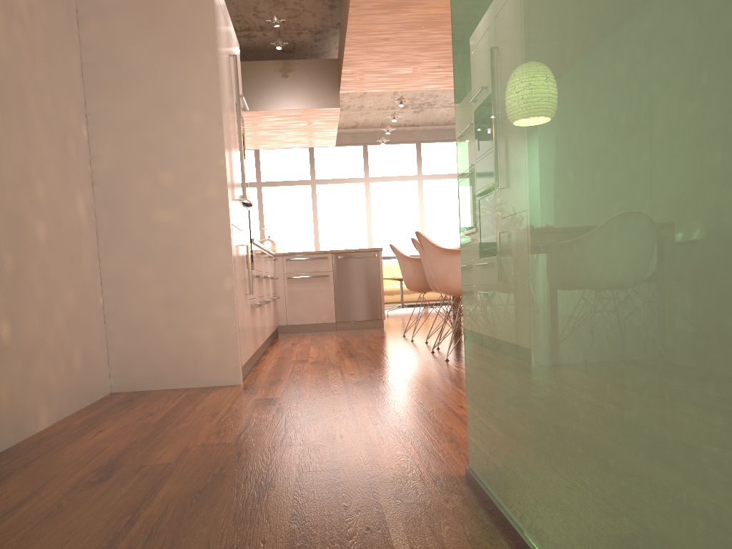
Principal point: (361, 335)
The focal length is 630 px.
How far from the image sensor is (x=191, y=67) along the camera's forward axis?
339 centimetres

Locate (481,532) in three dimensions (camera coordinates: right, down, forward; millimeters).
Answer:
(257, 420, 1350)

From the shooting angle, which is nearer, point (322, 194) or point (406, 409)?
point (406, 409)

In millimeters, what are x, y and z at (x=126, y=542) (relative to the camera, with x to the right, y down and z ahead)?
(-521, 458, 1395)

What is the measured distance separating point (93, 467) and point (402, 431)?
3.42ft

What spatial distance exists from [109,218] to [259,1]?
4.01 metres

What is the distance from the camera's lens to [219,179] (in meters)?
3.45

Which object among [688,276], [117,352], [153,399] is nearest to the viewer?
[688,276]

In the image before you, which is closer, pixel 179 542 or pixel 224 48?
pixel 179 542

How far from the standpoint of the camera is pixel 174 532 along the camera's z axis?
4.73 feet

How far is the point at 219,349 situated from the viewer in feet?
11.6

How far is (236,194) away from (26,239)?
1.45 metres

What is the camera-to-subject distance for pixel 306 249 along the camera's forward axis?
12.0 m

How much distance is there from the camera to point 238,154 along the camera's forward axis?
13.4 ft

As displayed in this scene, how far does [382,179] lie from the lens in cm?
1202

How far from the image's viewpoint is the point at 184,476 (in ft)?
6.13

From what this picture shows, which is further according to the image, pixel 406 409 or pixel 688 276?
pixel 406 409

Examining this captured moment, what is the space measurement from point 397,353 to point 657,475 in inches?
154

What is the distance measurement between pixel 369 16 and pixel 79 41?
2.83m

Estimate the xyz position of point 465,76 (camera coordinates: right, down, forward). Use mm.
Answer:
(249, -622, 1512)

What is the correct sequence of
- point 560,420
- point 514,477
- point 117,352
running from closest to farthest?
point 560,420, point 514,477, point 117,352

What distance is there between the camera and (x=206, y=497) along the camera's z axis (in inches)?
65.6

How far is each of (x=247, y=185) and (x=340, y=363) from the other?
1466mm
